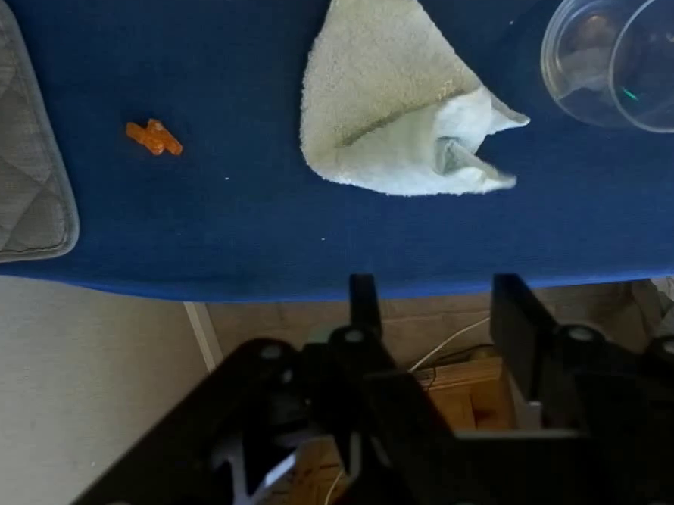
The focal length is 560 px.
Please work out how wide the cloth at (391,84) is.
about 15.7 cm
What distance separates the cloth at (391,84) from the camera?
about 37.2 cm
